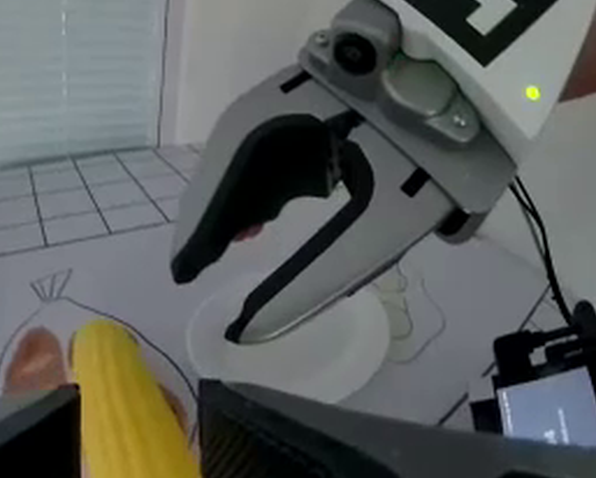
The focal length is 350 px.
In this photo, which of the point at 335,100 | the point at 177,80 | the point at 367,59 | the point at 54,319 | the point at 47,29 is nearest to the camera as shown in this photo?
the point at 367,59

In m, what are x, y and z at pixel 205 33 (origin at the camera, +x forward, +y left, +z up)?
(0.495, 0.124, 0.327)

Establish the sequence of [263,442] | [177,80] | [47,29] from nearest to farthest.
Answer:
[263,442] < [47,29] < [177,80]

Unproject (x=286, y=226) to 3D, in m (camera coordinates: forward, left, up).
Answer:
(0.411, 0.013, 0.014)

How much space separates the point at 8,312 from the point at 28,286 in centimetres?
3.2

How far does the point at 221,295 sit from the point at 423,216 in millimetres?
181

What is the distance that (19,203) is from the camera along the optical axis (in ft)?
0.998

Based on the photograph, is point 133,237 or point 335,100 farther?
point 133,237

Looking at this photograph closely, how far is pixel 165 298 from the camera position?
10.50 inches

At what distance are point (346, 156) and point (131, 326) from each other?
0.610 ft

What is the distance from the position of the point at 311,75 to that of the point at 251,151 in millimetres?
45

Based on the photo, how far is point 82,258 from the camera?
27.0 centimetres

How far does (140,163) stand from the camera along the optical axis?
0.463m

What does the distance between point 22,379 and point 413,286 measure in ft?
1.163

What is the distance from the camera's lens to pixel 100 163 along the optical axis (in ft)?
1.426

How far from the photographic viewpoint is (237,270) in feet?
1.062

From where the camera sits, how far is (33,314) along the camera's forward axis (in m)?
0.204

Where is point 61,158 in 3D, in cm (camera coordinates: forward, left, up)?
(42.1, 33.6, 12.1)

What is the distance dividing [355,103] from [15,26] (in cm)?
45.1

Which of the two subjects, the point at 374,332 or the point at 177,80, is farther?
the point at 177,80

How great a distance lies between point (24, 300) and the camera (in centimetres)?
21.0

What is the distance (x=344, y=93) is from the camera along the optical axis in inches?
5.89
